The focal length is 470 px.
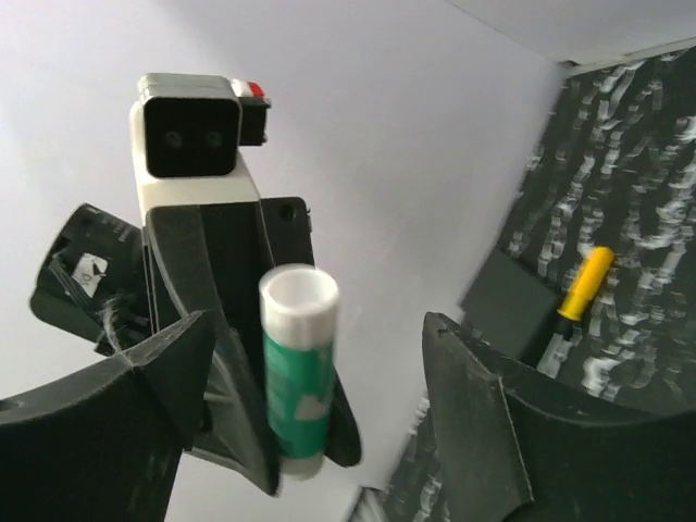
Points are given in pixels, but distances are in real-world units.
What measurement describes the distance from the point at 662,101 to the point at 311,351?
0.547m

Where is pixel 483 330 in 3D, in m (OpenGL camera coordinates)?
(0.172, -0.088, -0.603)

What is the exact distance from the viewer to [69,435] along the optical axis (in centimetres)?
6.7

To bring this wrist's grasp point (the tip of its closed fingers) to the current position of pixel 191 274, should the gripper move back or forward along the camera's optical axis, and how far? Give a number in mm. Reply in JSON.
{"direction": "forward", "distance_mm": 36}

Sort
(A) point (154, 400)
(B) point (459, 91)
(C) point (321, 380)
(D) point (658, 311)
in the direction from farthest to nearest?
(B) point (459, 91)
(D) point (658, 311)
(C) point (321, 380)
(A) point (154, 400)

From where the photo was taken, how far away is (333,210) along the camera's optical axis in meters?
0.677

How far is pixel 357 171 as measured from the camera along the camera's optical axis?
67.5 cm

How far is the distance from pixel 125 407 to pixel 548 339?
0.510 meters

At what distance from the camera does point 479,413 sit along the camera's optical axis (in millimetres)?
92

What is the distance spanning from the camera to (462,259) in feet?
2.438

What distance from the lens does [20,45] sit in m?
0.547

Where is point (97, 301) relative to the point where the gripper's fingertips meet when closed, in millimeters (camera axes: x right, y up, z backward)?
(-128, -3, -107)

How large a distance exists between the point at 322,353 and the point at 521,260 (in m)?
0.551

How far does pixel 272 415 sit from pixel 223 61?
1.869ft

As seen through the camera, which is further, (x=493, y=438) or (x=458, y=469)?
(x=458, y=469)

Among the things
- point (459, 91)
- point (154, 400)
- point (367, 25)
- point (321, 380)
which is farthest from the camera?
point (459, 91)

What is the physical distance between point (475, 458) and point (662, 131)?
526 millimetres

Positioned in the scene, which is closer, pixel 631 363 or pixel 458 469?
pixel 458 469

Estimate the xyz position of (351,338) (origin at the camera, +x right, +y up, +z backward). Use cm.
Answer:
(0.6, -11.9, -72.4)

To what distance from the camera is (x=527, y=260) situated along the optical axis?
613 millimetres

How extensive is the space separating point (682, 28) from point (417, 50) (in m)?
0.307

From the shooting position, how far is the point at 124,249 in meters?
0.259

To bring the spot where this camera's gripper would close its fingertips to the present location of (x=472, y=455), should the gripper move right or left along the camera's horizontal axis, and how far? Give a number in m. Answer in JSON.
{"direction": "right", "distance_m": 0.036}

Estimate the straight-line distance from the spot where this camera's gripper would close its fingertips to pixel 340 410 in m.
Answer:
0.029

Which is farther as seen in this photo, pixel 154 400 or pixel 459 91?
pixel 459 91

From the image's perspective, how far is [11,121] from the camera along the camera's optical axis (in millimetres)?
560

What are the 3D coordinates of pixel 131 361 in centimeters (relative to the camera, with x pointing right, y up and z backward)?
(-4.6, -2.1, -9.8)
